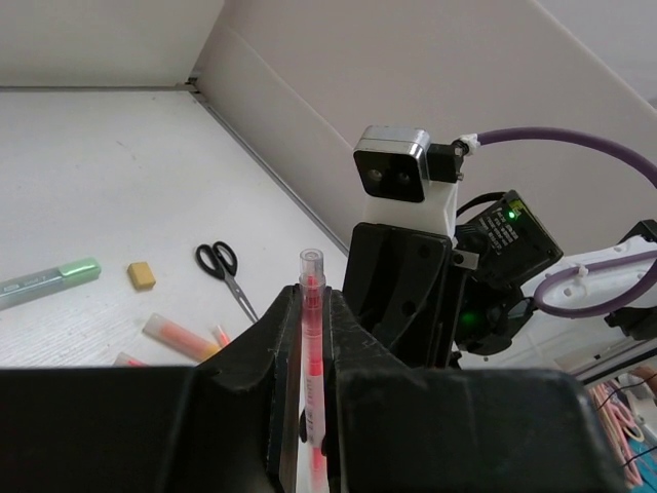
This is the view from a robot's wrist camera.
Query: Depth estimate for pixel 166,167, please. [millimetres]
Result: The depth is 665 millimetres.
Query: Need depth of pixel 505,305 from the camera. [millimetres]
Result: Maybe 331 millimetres.
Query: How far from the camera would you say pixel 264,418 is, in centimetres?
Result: Close to 5.6 centimetres.
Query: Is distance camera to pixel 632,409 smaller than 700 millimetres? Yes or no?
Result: No
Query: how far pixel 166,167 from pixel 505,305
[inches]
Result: Estimated: 22.3 inches.
